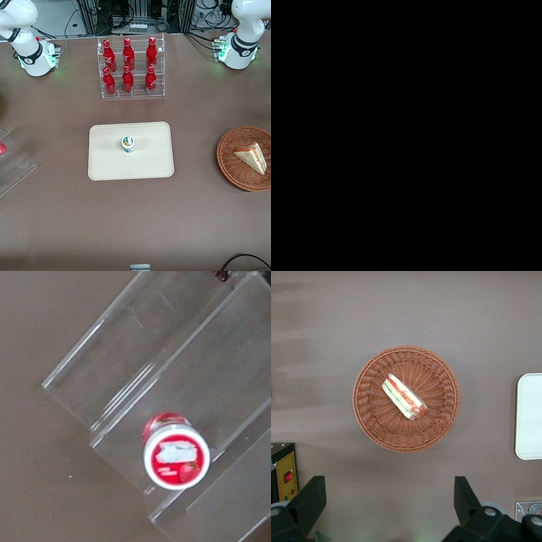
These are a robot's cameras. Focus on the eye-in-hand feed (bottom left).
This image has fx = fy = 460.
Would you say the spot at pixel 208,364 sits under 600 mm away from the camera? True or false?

True.

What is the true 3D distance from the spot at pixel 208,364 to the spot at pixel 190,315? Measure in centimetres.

I get 8.5 cm.

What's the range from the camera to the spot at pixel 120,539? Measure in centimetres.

That's 58.1 cm.

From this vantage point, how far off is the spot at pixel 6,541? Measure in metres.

Roughly 0.578 m from the viewpoint.

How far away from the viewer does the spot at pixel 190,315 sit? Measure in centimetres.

I'd estimate 53.5 cm.

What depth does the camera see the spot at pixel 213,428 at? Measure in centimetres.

Approximately 49.3 cm.

